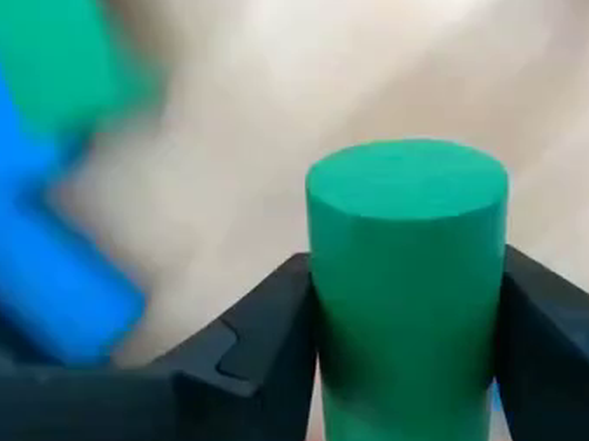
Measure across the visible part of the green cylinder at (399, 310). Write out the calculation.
Physical span ≈ 2.6 cm
Opposite edges: (323, 310), (497, 310)
Span in the image = 497 − 323 = 174 px
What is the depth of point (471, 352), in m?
0.083
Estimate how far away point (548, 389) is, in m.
0.072
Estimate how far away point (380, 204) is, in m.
0.077
